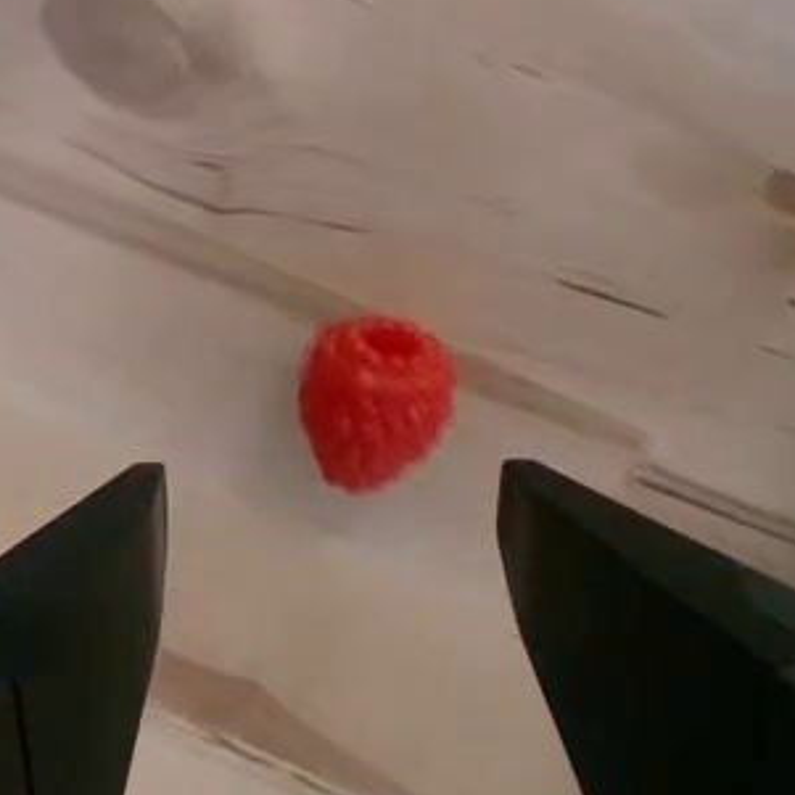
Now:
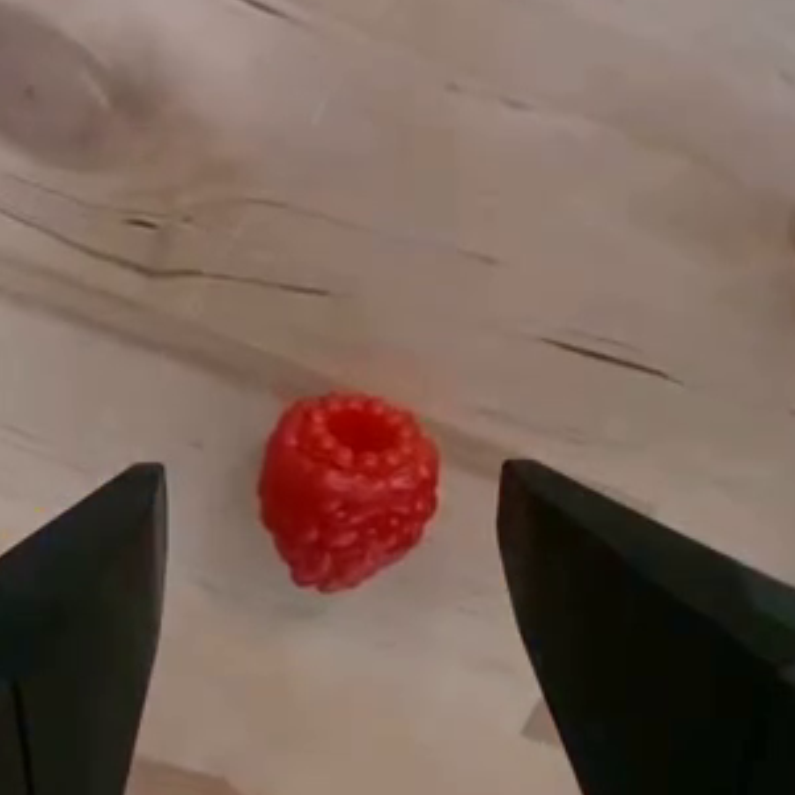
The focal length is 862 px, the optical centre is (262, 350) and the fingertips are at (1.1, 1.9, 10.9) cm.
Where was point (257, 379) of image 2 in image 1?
[299, 304]
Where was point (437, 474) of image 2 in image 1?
[454, 387]
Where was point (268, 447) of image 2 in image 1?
[309, 360]
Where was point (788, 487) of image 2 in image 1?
[760, 416]
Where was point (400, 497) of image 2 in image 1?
[421, 398]
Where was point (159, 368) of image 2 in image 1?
[214, 293]
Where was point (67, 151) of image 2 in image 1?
[149, 102]
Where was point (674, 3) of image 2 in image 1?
out of view
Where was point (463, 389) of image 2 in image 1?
[478, 318]
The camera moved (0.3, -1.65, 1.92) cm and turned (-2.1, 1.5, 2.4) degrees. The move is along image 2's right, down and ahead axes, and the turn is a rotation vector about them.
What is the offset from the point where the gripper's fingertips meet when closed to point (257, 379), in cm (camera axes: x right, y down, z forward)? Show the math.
Match in image 1: (299, 304)
Lens distortion: small
Corrected for the turn = (299, 304) rotated by (2.1, -1.5, -2.4) degrees = (274, 271)
Parallax in y = 271 - 379 = -108 px
Pixels from centre = 271 - 350 = -79 px
Depth = (focal length * move down - pixels from centre * move ahead) / parallax = (862 * (-1.65) - (-79) * 1.92) / (-108) = (-1422.3 - (-151.68)) / (-108) = -1270.62 / (-108) = 11.8 cm
Right of the camera = (x - centre x) * depth / focal length = (257 - 262) * 11.8 / 862 = -0.1 cm
Down from the camera = (y - centre y) * depth / focal length = (379 - 350) * 11.8 / 862 = 0.4 cm
From the fingertips = (right, down, depth) - fingertips = (-0.1, 0.4, 11.8) - (1.1, 1.9, 10.9) = (-1.2, -1.5, 0.9) cm
Between the fingers? maybe
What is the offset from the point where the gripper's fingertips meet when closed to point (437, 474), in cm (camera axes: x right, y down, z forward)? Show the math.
Match in image 1: (454, 387)
Lens distortion: small
Corrected for the turn = (454, 387) rotated by (2.1, -1.5, -2.4) degrees = (431, 348)
Parallax in y = 348 - 474 = -126 px
Pixels from centre = 348 - 350 = -2 px
Depth = (focal length * move down - pixels from centre * move ahead) / parallax = (862 * (-1.65) - (-2) * 1.92) / (-126) = (-1422.3 - (-3.84)) / (-126) = -1418.46 / (-126) = 11.3 cm
Right of the camera = (x - centre x) * depth / focal length = (437 - 262) * 11.3 / 862 = 2.3 cm
Down from the camera = (y - centre y) * depth / focal length = (474 - 350) * 11.3 / 862 = 1.6 cm
From the fingertips = (right, down, depth) - fingertips = (2.3, 1.6, 11.3) - (1.1, 1.9, 10.9) = (1.2, -0.3, 0.4) cm
Between the fingers? yes
